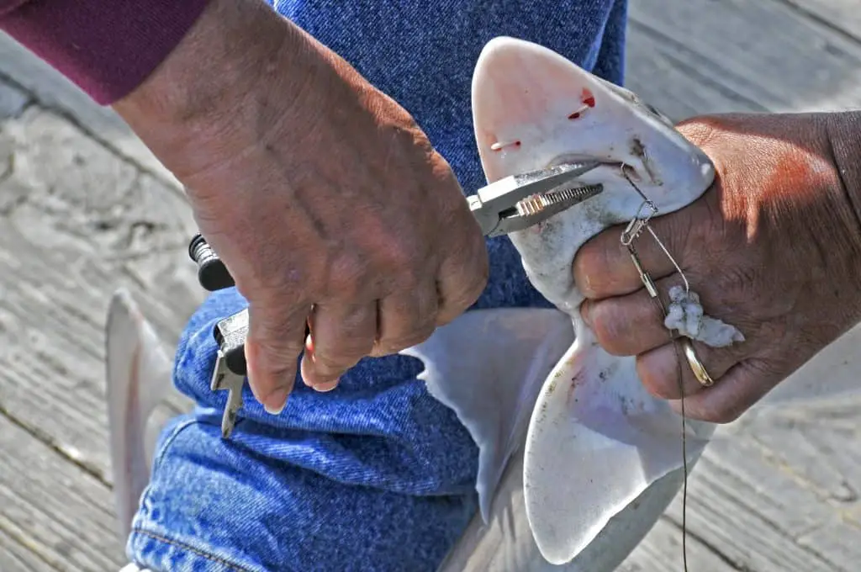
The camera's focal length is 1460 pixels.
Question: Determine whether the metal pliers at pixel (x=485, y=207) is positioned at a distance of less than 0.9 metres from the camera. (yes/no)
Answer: Yes

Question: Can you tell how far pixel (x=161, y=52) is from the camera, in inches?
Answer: I'd say 18.3 inches.

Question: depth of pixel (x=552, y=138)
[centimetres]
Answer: About 54.1 centimetres.

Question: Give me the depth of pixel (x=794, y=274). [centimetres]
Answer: It's 59.3 centimetres away.

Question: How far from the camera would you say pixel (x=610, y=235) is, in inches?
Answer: Estimated at 23.0 inches.

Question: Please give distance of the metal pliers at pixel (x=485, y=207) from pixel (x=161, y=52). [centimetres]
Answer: It's about 14.0 centimetres.

